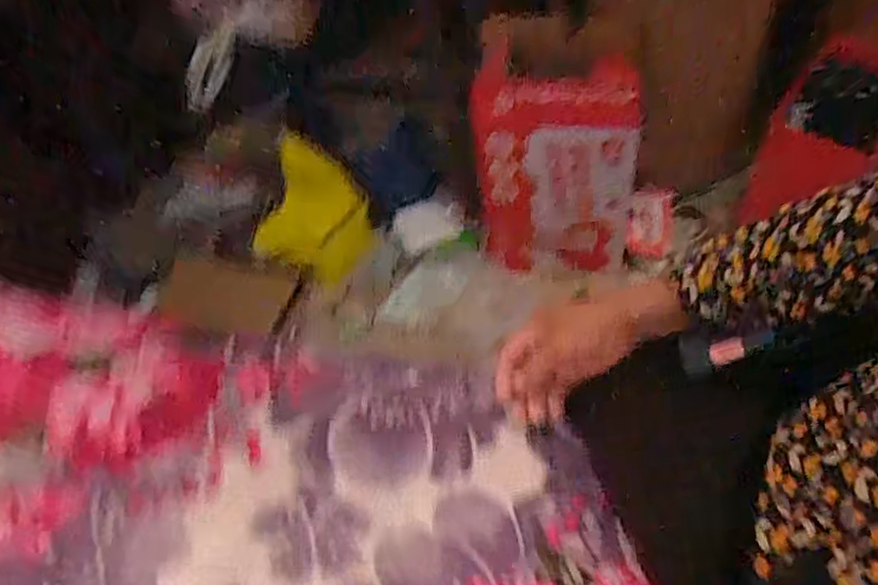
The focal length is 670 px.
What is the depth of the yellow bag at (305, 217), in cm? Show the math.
Opposite edges: (317, 145), (267, 260)
Real size ≈ 22.6 cm
Size in the image = sqrt((317 - 267)^2 + (260 - 145)^2) = 125 px
Depth = focal length * real size / size in the image = 670 * 22.6 / 125 = 121.1 cm
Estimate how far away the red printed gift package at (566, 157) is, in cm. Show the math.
Opposite edges: (510, 45), (510, 268)
Real size ≈ 34.6 cm
Size in the image = 268 - 45 = 223 px
Depth = focal length * real size / size in the image = 670 * 34.6 / 223 = 104.0 cm
